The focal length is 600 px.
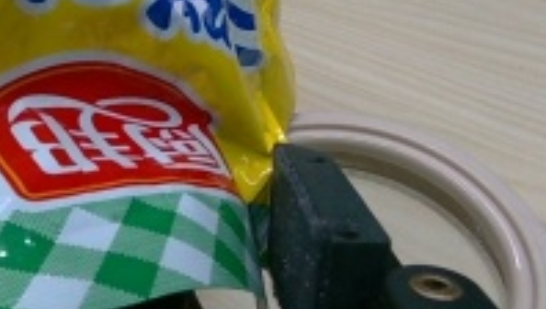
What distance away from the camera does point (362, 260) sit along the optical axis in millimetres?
76

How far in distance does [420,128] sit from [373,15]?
101 mm

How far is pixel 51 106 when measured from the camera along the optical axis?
0.072 m

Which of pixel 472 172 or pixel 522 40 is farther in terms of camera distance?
pixel 522 40

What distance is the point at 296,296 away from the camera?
85 millimetres

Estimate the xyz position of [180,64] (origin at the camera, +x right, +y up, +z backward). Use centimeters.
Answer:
(-1.3, 1.2, -8.2)

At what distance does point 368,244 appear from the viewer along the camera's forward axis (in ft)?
0.248

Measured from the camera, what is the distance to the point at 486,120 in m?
0.298

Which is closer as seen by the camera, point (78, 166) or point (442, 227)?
point (78, 166)

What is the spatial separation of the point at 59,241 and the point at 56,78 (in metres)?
0.021

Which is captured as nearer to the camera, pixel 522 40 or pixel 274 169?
pixel 274 169

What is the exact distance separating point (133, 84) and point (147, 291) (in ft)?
0.095

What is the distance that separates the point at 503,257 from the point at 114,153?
0.270ft

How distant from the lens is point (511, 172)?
10.76 inches

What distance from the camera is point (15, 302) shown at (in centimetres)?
5.9

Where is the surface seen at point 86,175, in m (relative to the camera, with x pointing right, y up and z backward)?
(-0.023, -0.003, -0.070)

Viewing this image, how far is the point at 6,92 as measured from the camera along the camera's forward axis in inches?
2.71

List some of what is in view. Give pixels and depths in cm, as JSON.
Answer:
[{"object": "beige container", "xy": [450, 224], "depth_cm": 13.5}]
